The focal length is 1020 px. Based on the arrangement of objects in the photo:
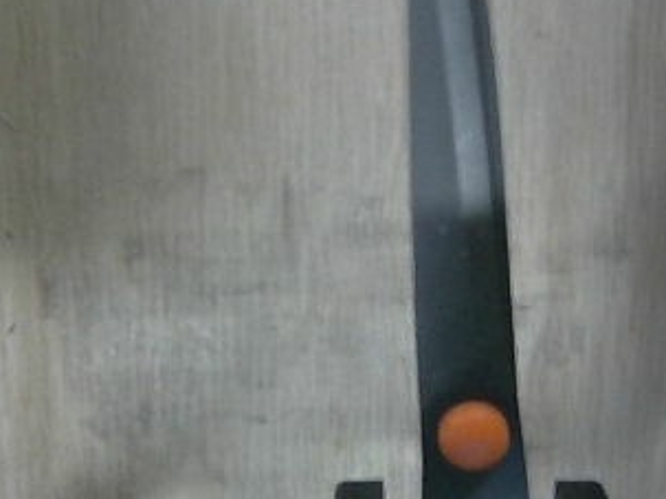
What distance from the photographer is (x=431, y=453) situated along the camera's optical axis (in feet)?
0.469

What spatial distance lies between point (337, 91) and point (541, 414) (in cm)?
8.1

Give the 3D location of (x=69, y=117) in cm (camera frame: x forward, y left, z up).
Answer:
(20.4, 5.2, 2.6)

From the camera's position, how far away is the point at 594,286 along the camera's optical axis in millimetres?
211

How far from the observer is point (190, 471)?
217 millimetres

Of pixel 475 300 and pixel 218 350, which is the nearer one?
pixel 475 300

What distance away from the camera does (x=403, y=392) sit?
8.55 inches

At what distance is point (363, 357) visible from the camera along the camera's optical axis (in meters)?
0.215

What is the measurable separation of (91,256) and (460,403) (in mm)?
98

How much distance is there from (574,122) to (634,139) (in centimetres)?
1.3

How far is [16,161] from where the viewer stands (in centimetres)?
20.4

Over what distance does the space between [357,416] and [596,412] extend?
0.051m

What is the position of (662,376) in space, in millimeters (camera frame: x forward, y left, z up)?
(215, -71, -27)

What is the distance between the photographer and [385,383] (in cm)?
21.6

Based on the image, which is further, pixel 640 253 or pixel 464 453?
pixel 640 253

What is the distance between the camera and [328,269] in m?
0.212

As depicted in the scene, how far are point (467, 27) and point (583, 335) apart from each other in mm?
103

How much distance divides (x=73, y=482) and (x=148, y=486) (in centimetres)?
1.5

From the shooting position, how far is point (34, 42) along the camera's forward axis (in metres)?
0.201

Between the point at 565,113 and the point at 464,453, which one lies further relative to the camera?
the point at 565,113

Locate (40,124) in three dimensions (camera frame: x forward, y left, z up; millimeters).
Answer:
(204, 57, 25)
